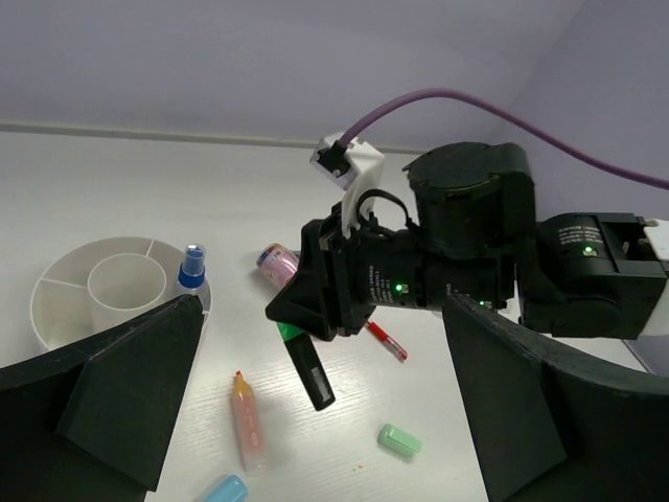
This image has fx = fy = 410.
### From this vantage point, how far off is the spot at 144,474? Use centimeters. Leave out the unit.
10.9

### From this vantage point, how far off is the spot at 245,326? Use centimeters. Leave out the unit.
49.3

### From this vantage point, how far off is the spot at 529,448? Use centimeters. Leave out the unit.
8.5

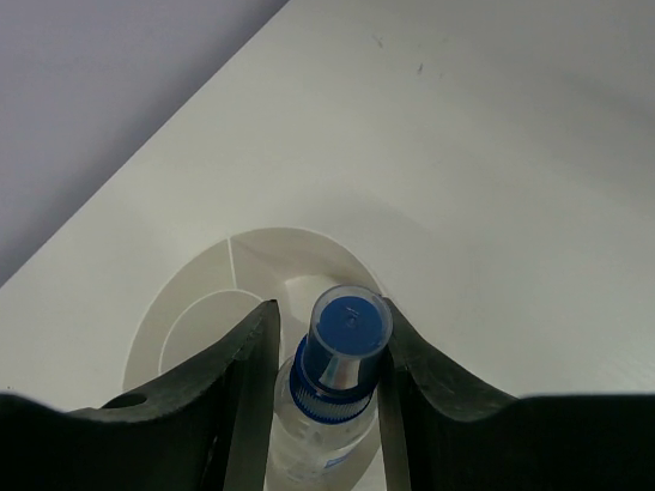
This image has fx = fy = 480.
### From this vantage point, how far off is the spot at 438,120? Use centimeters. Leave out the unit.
35.1

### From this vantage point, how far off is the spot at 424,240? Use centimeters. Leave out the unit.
31.5

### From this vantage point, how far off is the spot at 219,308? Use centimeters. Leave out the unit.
21.6

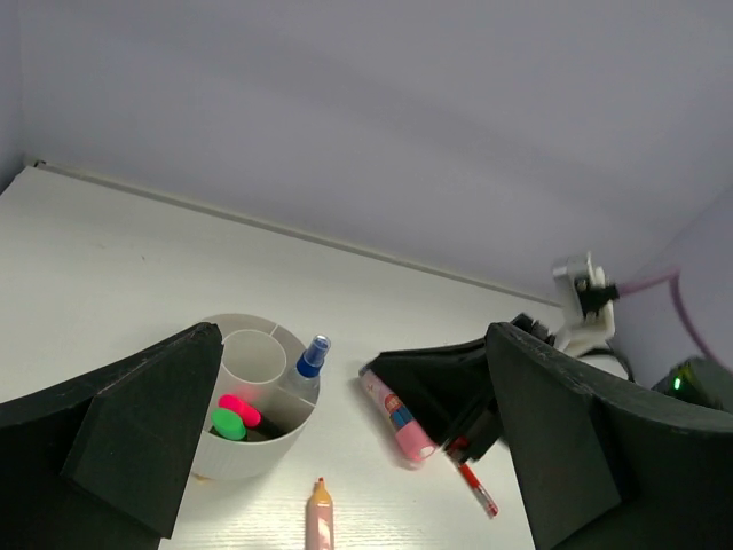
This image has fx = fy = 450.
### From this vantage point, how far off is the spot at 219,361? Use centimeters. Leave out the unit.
15.2

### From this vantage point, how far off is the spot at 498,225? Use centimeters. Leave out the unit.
86.7

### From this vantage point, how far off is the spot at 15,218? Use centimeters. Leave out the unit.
54.9

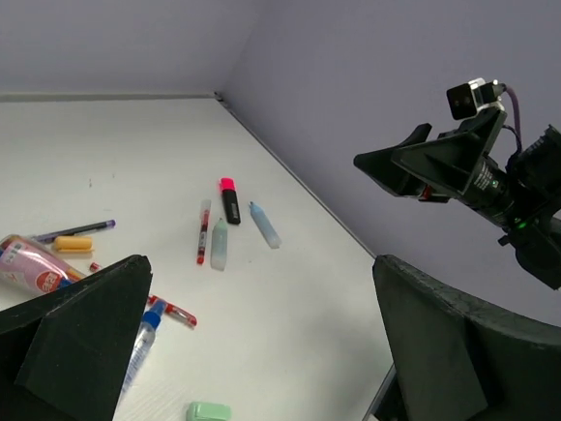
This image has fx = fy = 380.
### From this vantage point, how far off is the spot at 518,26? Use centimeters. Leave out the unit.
64.2

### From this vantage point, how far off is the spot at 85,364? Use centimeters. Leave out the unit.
10.0

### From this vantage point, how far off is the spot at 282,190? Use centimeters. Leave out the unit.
82.3

